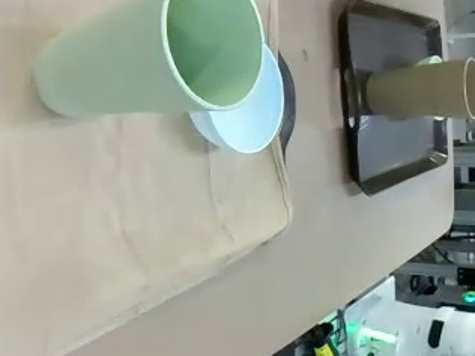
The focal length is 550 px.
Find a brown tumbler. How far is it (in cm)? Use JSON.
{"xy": [445, 87], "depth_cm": 70.9}
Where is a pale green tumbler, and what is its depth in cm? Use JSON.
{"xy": [119, 48], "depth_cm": 28.6}
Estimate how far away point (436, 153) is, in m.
1.058
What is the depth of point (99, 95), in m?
0.327
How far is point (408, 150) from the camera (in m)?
0.948
